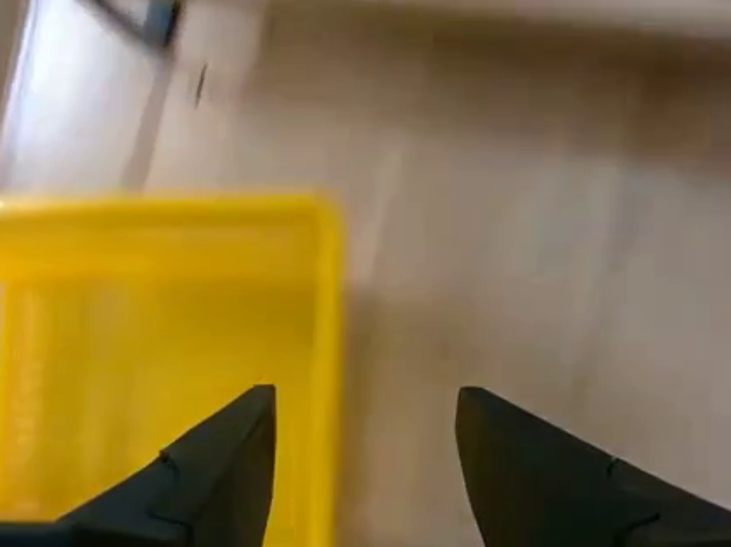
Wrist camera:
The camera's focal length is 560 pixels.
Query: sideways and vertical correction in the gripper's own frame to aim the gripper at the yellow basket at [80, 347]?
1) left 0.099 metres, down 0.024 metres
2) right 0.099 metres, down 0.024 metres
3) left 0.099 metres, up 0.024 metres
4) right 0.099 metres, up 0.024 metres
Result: 1)
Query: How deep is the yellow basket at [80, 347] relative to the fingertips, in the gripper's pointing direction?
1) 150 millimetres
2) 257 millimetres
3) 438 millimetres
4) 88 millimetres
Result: 4)
